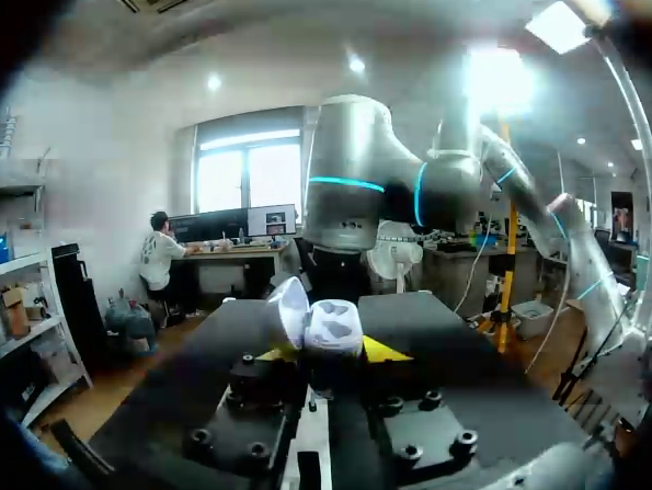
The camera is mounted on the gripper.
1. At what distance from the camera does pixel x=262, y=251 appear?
approx. 2.113 m
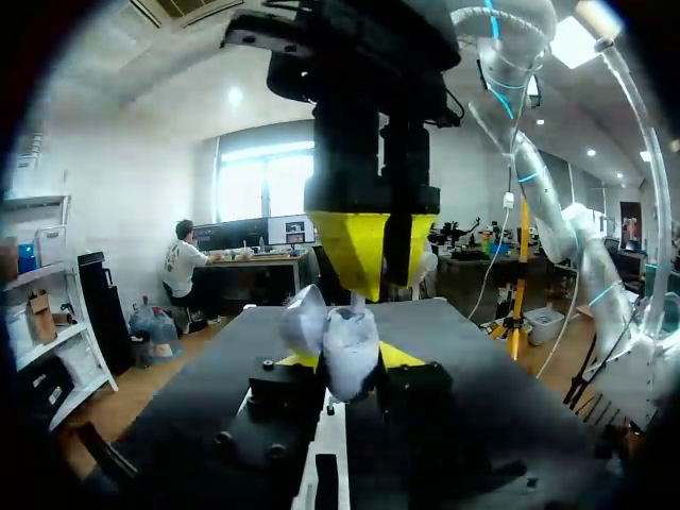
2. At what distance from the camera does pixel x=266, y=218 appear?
approx. 2.506 m
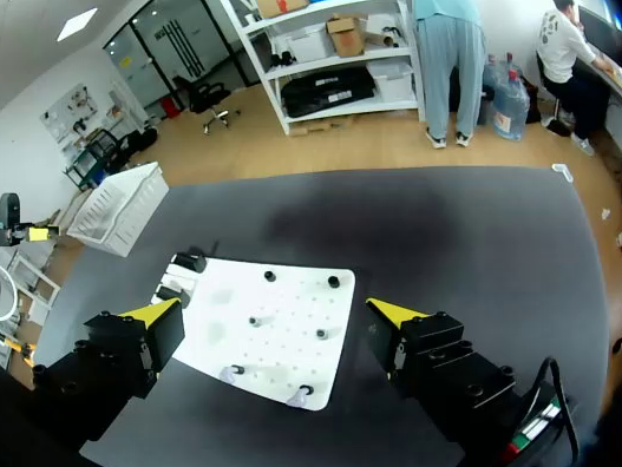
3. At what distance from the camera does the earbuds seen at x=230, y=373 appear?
approx. 0.214 m
